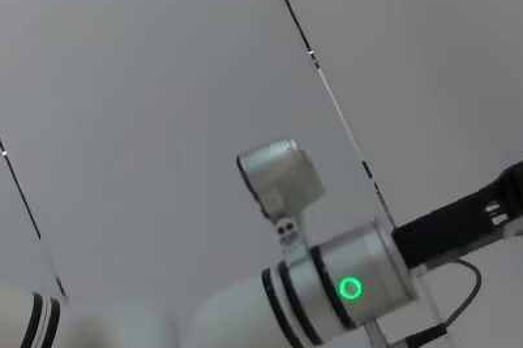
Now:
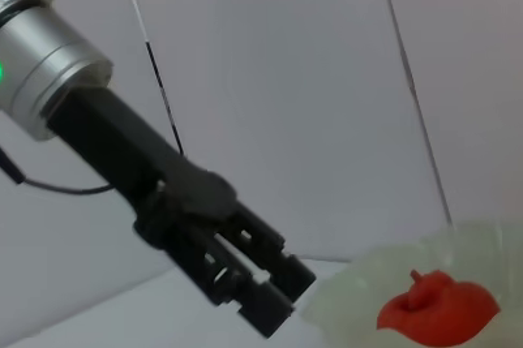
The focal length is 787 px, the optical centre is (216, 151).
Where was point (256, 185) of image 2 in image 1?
[505, 286]
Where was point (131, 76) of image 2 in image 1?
[349, 190]
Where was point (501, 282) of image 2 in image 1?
out of view
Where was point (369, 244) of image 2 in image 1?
out of view
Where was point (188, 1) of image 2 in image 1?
[399, 106]
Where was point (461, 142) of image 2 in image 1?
out of view
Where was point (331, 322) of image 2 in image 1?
out of view
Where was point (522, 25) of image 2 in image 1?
out of view
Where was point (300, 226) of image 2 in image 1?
out of view
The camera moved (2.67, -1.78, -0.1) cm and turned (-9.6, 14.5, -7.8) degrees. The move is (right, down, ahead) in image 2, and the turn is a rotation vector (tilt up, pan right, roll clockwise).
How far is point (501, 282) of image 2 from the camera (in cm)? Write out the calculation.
Same point in image 1: out of view, so can't triangulate
Depth by eye ≈ 59.9 cm
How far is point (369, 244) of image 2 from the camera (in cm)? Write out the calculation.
Same point in image 1: out of view, so can't triangulate
Depth by eye ≈ 80.9 cm
